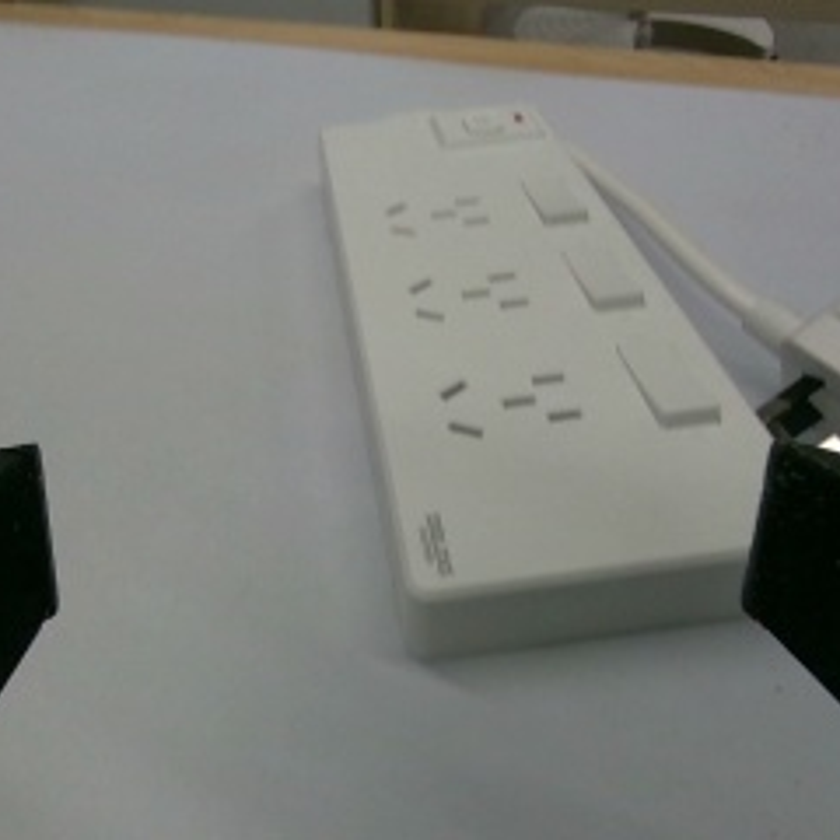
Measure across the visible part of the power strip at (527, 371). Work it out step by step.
Physical span: about 8.5 cm
Opposite edges: (366, 400), (701, 342)
Apparent span = sqrt((701 - 366)^2 + (400 - 342)^2) = 340 px
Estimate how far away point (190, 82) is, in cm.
40.7
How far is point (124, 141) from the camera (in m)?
0.362
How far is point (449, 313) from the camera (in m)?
0.207
